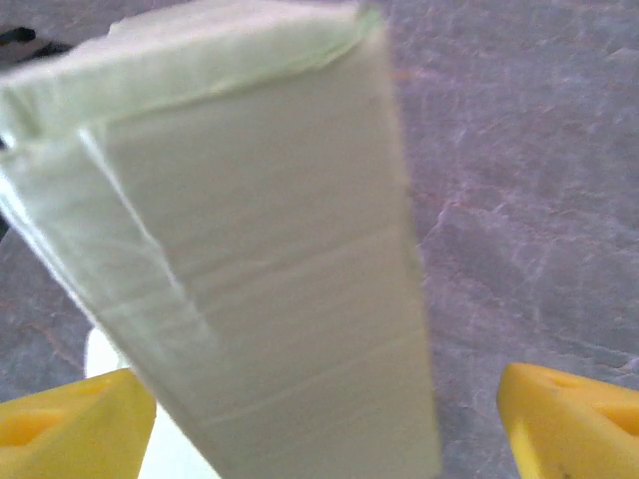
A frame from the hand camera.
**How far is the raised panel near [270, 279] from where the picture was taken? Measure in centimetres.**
5.1 centimetres.

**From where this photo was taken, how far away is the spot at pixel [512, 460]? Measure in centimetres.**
21.7 centimetres.

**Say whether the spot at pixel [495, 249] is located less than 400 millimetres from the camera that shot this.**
Yep.

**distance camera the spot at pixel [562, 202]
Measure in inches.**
10.1 inches.

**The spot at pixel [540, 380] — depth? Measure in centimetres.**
7.9 centimetres.

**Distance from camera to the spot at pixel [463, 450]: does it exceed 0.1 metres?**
Yep.

